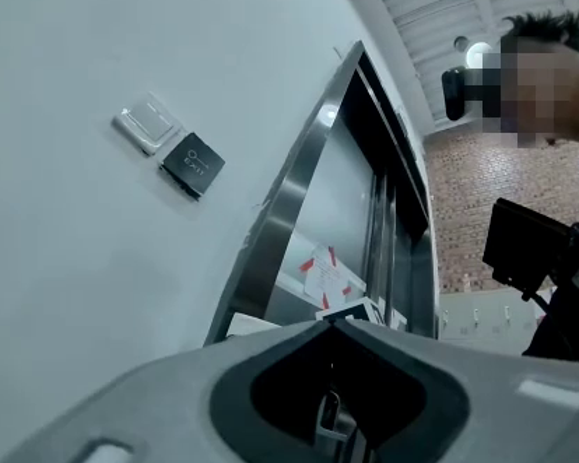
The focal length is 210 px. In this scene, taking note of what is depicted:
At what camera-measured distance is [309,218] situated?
902 mm

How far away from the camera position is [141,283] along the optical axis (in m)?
0.287

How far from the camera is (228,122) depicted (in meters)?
0.438

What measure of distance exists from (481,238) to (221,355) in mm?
3229

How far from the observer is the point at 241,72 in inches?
18.85

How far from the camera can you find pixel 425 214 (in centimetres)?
212.8

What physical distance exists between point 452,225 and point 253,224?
3.158 m

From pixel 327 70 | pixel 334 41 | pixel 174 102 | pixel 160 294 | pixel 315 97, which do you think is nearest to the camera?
pixel 160 294

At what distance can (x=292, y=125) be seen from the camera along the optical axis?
0.605 meters

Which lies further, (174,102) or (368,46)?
(368,46)

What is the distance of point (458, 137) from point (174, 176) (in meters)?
5.168

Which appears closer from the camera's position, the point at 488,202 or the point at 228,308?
the point at 228,308

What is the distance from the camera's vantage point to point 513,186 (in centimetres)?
202.1

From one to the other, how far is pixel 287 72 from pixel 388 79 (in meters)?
3.574

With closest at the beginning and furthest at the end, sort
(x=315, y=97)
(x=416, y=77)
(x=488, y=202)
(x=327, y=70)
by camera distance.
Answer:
(x=315, y=97) < (x=327, y=70) < (x=488, y=202) < (x=416, y=77)

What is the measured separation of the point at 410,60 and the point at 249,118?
4488mm

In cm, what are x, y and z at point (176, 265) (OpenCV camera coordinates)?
(-18.1, 5.3, 33.0)

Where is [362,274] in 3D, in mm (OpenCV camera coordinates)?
(424, 260, 1173)

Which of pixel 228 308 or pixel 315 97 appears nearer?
pixel 228 308

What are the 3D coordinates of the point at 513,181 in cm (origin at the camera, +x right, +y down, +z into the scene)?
(338.4, -77.4, 205.5)

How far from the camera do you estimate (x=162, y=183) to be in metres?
0.330

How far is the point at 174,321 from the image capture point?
307mm

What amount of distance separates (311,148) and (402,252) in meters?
1.753
